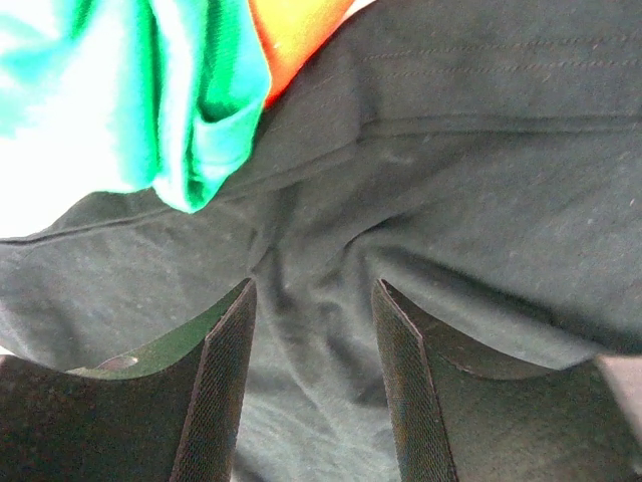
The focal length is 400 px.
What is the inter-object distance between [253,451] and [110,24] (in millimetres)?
250

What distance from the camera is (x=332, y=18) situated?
0.371 ft

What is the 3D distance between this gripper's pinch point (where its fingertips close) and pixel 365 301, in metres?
0.037

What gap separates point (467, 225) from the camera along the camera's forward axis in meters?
0.152

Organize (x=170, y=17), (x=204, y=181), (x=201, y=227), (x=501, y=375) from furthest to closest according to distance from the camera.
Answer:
(x=201, y=227), (x=204, y=181), (x=170, y=17), (x=501, y=375)

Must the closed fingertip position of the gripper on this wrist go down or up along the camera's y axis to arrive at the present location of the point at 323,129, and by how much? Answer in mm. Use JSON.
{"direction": "up", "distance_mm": 59}

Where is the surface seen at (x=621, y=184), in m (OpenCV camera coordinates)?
(0.102, -0.020, 0.133)

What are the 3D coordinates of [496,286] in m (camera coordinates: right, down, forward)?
(0.071, 0.018, 0.161)

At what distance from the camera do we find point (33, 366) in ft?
0.126

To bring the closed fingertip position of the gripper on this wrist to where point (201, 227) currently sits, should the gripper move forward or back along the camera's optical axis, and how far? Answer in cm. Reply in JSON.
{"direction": "forward", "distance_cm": 3.2}

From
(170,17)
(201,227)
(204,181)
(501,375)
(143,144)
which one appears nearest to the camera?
(501,375)

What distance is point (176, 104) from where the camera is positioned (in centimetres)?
11.4

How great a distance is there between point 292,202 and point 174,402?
109mm

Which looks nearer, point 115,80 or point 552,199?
point 115,80

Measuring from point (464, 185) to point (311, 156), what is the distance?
0.058m

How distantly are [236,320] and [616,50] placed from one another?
0.138 metres

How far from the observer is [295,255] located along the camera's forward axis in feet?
0.579

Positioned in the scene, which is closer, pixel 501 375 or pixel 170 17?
pixel 501 375

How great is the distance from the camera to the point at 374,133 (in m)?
0.143

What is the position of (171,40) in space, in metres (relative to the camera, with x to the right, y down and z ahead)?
(-0.040, -0.053, 0.102)

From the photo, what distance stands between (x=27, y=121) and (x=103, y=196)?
3.15 inches

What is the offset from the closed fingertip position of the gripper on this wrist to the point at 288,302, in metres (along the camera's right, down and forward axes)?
(-0.012, 0.009, 0.034)

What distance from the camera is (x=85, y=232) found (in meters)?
0.199

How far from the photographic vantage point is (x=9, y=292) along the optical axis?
0.771ft

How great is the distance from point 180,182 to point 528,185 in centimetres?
12.3

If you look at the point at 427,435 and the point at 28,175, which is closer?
the point at 427,435

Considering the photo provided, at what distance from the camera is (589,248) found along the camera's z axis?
0.477 ft
